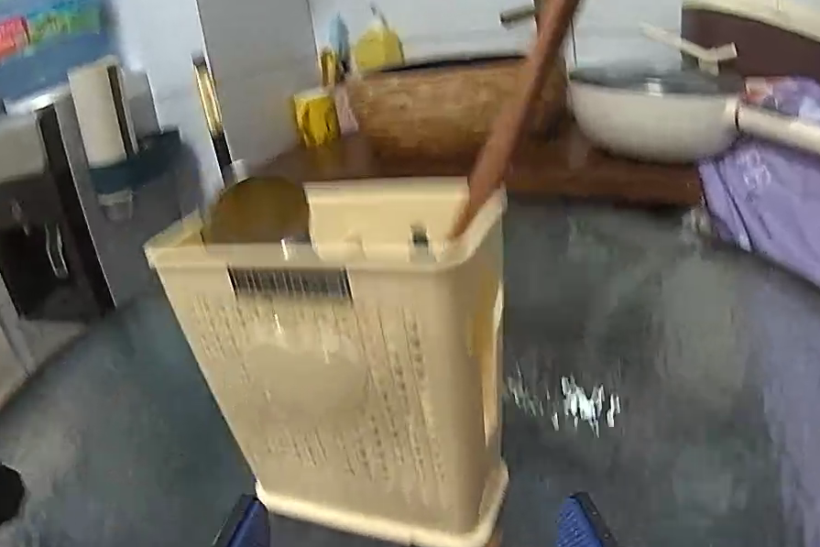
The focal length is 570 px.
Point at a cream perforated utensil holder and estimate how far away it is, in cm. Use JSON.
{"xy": [348, 356], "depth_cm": 21.1}
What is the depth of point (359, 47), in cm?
109.0
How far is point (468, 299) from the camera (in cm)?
19.0
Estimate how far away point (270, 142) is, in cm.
107.5
